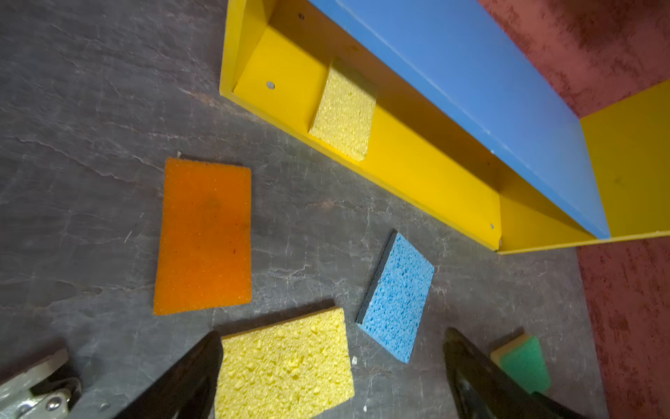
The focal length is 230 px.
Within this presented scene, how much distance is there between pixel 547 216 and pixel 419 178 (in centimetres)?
22.6

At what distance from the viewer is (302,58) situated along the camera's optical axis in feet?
1.004

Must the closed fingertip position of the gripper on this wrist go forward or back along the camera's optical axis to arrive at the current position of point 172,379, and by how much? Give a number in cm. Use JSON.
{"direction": "back", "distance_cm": 2.5}

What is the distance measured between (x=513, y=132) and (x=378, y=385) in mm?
291

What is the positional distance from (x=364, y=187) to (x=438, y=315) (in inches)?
7.72

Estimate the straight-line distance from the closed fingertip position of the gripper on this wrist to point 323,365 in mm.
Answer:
152

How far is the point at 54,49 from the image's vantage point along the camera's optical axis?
0.635 ft

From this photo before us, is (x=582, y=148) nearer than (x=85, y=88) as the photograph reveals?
No

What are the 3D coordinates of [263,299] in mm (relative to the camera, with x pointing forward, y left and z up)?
(223, 66, -81)

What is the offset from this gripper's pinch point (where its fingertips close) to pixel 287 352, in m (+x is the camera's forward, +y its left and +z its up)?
(0.112, 0.040, -0.069)

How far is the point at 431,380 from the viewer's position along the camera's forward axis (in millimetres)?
294

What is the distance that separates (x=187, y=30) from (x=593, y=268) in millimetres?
979

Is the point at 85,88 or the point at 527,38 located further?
the point at 527,38

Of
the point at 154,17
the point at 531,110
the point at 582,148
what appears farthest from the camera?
the point at 582,148

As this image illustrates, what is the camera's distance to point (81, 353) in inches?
6.23

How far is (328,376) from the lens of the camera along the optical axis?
219 millimetres

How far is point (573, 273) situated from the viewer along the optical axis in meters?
0.572

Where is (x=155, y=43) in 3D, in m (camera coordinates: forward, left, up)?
(0.233, 0.176, 0.153)

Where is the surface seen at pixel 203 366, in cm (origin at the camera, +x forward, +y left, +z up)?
(8.2, 4.5, -5.2)

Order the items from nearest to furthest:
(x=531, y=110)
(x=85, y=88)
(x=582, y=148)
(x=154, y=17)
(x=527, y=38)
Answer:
(x=85, y=88) < (x=154, y=17) < (x=531, y=110) < (x=582, y=148) < (x=527, y=38)

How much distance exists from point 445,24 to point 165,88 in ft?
0.912

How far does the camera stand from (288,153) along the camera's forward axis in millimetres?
277

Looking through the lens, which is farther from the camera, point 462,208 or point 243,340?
point 462,208

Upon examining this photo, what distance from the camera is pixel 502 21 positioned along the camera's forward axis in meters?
0.403

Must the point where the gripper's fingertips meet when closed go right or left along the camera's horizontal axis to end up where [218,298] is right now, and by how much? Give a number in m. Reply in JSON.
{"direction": "left", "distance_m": 0.091}

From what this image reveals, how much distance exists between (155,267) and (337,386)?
18.8 centimetres

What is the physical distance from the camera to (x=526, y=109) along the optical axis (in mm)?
280
